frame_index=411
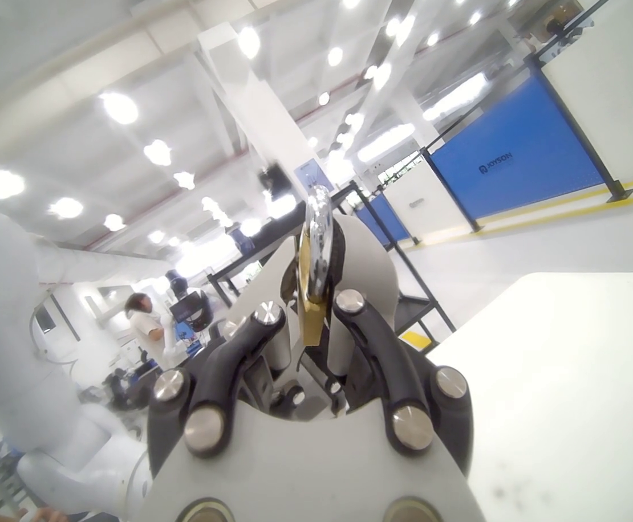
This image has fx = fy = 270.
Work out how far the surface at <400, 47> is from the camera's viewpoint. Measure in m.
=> 4.51m
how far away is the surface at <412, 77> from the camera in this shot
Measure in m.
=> 5.52m
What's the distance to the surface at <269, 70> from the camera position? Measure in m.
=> 4.00m
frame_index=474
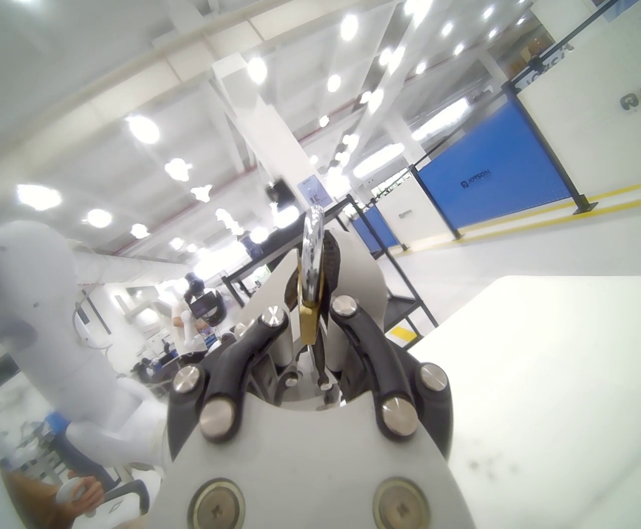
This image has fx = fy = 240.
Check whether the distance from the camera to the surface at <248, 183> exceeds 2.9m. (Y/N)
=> Y
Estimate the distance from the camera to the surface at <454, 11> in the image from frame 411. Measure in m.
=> 4.41m
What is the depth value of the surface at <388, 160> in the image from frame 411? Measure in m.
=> 6.03m
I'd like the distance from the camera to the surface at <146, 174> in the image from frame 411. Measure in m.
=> 4.65m
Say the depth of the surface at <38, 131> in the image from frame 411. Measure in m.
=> 2.64m
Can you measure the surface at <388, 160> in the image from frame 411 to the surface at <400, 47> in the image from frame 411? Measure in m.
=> 2.16m
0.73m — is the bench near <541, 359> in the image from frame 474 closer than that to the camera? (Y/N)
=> Y
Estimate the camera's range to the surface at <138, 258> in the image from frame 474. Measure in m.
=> 5.82m
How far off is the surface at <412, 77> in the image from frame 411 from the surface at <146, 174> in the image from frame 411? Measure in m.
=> 5.66m
